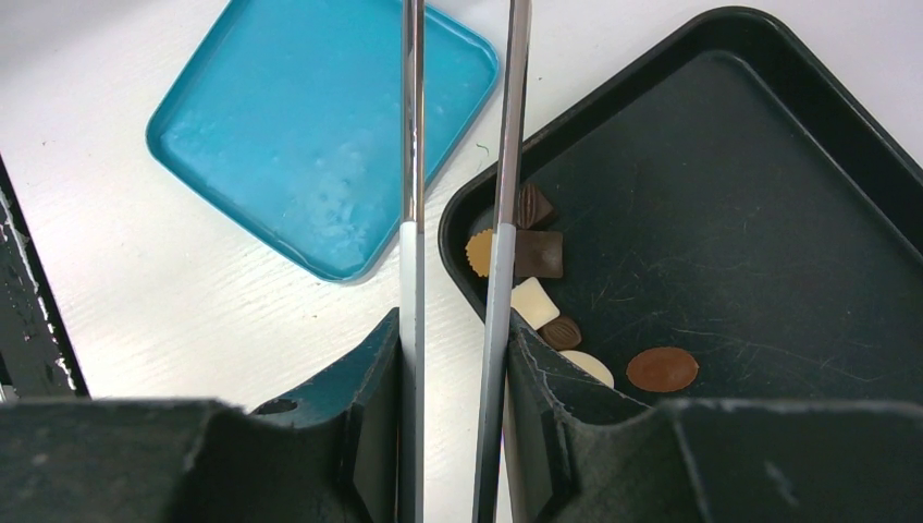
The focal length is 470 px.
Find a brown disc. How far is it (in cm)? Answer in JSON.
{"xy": [664, 365], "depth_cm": 26.4}
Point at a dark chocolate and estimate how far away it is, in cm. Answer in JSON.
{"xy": [540, 245], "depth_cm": 27.3}
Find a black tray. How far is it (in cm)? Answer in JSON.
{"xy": [731, 187], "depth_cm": 28.3}
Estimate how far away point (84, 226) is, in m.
0.323
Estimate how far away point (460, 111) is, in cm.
30.2
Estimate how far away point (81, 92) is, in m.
0.335
